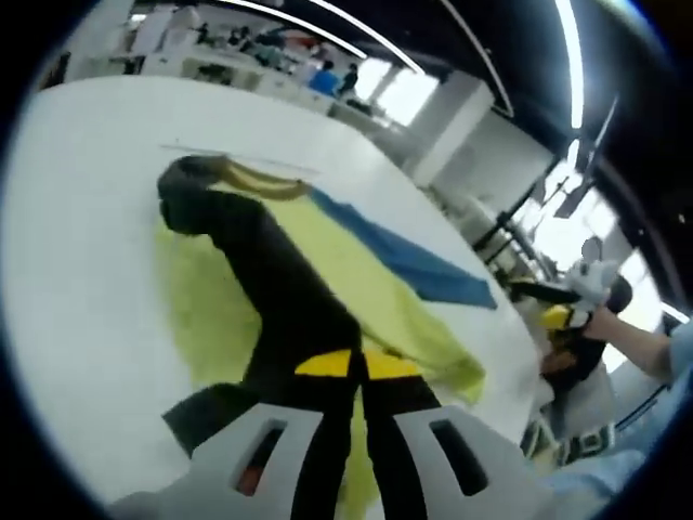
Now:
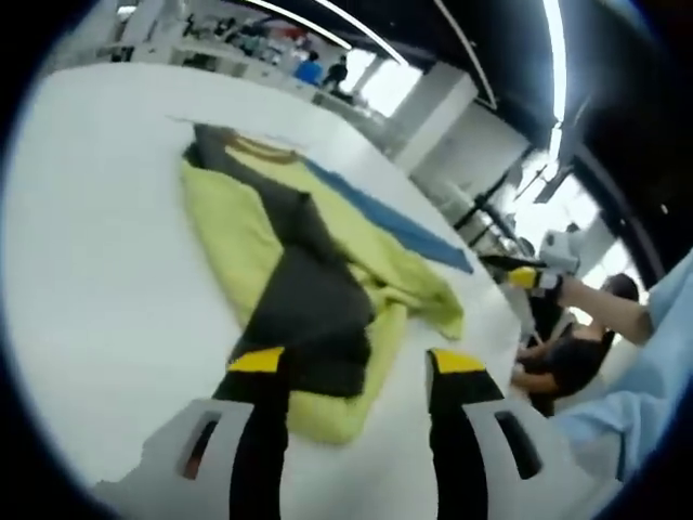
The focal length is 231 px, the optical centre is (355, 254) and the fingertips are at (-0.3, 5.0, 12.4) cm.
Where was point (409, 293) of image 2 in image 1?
[428, 363]
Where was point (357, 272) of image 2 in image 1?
[367, 347]
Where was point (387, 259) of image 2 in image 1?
[403, 322]
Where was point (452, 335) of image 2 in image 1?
[472, 398]
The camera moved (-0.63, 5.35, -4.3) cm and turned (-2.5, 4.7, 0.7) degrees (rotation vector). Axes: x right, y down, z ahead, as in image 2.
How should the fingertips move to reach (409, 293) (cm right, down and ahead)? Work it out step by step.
Same point in image 1: (428, 363)
Lens distortion: too large to triangulate
Depth: about 25.0 cm
Right of the camera: about 6.1 cm
Down from the camera: about 4.3 cm
Offset = (right, down, depth) - fingertips = (6.1, 4.3, 25.0) - (-0.3, 5.0, 12.4) = (6.4, -0.7, 12.6) cm
Would closing now pinch that exact spot? no
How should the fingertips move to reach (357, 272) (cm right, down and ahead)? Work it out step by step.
Same point in image 1: (367, 347)
Lens distortion: too large to triangulate
Depth: about 23.9 cm
Right of the camera = (x - centre x) * depth / focal length = (357 - 355) * 23.9 / 231 = 0.2 cm
Down from the camera = (y - centre y) * depth / focal length = (272 - 254) * 23.9 / 231 = 1.9 cm
Offset = (right, down, depth) - fingertips = (0.2, 1.9, 23.9) - (-0.3, 5.0, 12.4) = (0.5, -3.1, 11.5) cm
Would closing now pinch that exact spot? no
